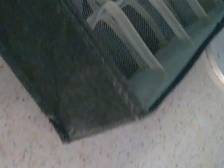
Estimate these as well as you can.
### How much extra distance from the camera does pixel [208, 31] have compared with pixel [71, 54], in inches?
about 4.3 inches

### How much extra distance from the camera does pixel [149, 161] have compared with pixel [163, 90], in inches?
about 4.0 inches

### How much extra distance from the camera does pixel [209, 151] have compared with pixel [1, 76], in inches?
about 6.5 inches

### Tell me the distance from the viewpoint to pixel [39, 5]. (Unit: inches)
about 7.9 inches

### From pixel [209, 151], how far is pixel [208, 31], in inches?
about 7.1 inches

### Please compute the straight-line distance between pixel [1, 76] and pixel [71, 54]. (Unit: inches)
about 3.3 inches

